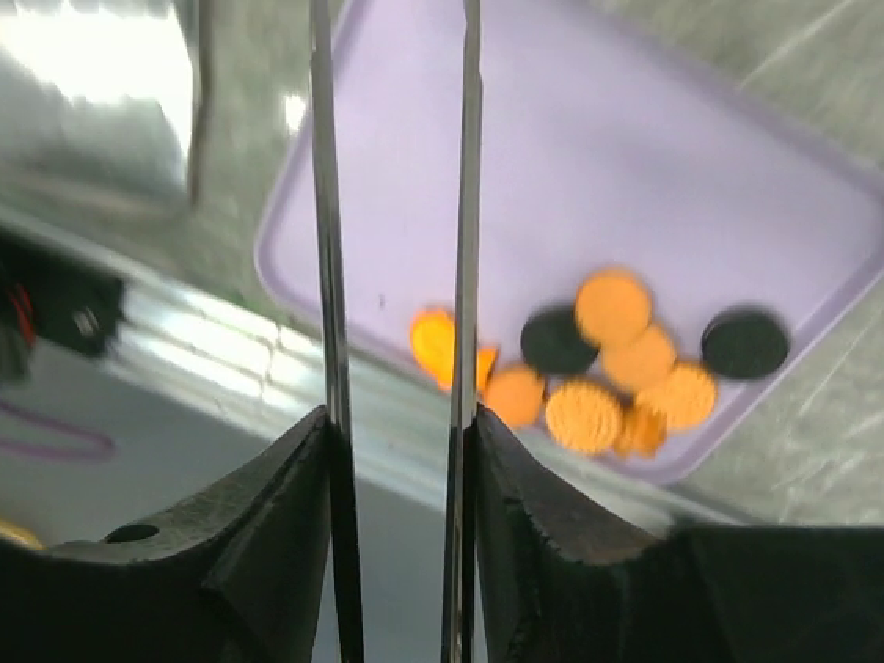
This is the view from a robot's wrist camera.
**Pulling the orange cookie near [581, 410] to centre it in the picture: is the trailing edge its left or right side?
A. left B. right**
B

**Is the claim 'the orange cookie is not on the left side of the photo' correct?
A. yes B. no**
A

